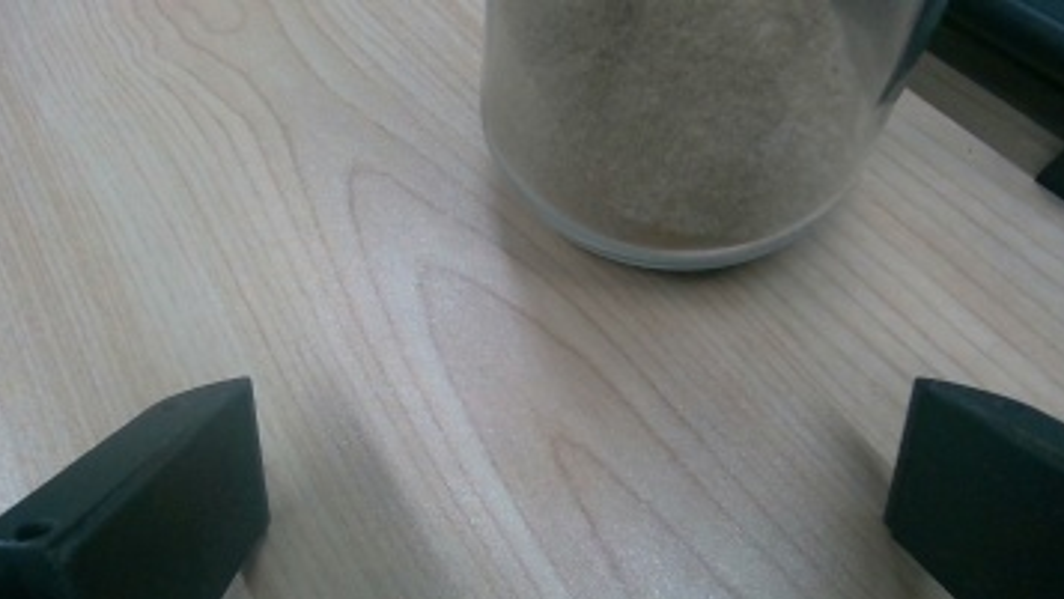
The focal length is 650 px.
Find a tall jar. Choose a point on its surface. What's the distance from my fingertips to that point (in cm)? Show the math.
Where the fingertips would meet: at (568, 395), depth ≈ 11.2 cm
Tall jar: at (692, 135), depth ≈ 9.4 cm
Forward = object depth - fingertip depth = 9.4 - 11.2 = -1.8 cm
Right of the fingertips ≈ 1.7 cm
Down from the fingertips ≈ -3.9 cm
Distance = √(forward² + right² + down²) = √((-1.8)² + 1.7² + (-3.9)²) = 4.6 cm
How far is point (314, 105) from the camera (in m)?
0.14
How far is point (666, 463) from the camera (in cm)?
10.6
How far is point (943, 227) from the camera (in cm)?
12.8
